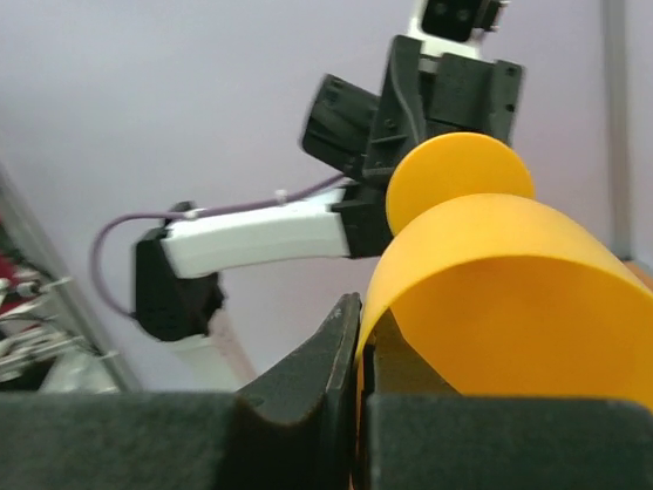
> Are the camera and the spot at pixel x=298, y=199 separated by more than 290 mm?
yes
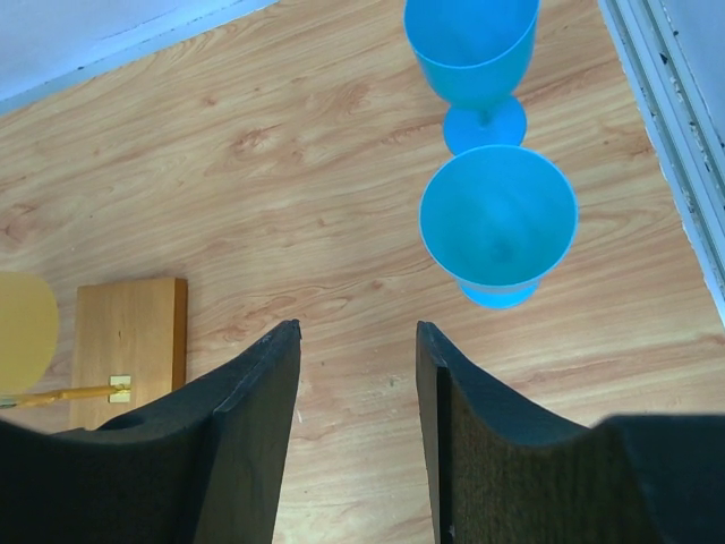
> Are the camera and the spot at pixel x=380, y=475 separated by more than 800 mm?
no
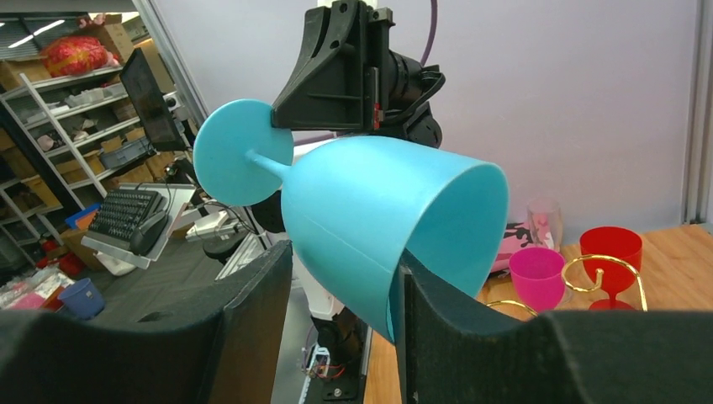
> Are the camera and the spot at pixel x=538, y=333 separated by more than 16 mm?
yes
